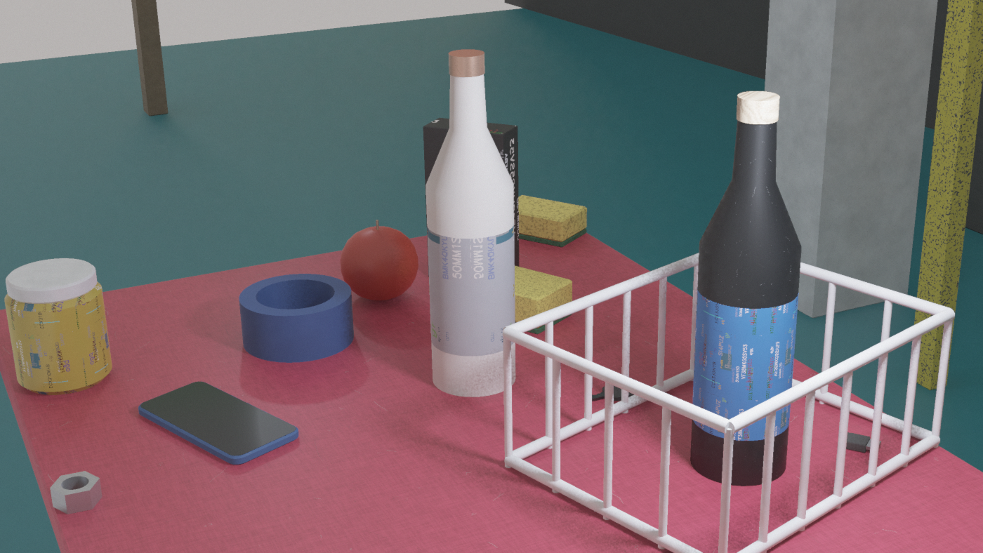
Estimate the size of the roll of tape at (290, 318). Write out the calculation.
True span ≈ 10.5 cm
Opposite edges: (241, 323), (352, 313)
Apparent span = √((352 - 241)² + (323 - 313)²) = 111 px
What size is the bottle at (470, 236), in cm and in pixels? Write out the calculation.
True span ≈ 30.6 cm
Opposite edges: (464, 49), (476, 396)
Apparent span = √((476 - 464)² + (396 - 49)²) = 347 px
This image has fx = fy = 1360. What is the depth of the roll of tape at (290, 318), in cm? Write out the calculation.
Depth = focal length · true span / apparent span = 1360 · 10.5 / 111 = 128.6 cm
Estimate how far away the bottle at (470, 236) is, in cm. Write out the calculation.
Depth = focal length · true span / apparent span = 1360 · 30.6 / 347 = 119.9 cm
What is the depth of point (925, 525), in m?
1.00
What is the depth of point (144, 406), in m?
1.19
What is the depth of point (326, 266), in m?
1.52
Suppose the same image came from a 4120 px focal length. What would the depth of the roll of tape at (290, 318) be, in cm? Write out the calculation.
Depth = focal length · true span / apparent span = 4120 · 10.5 / 111 = 389.7 cm
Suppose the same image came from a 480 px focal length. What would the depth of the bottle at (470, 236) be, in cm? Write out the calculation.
Depth = focal length · true span / apparent span = 480 · 30.6 / 347 = 42.3 cm
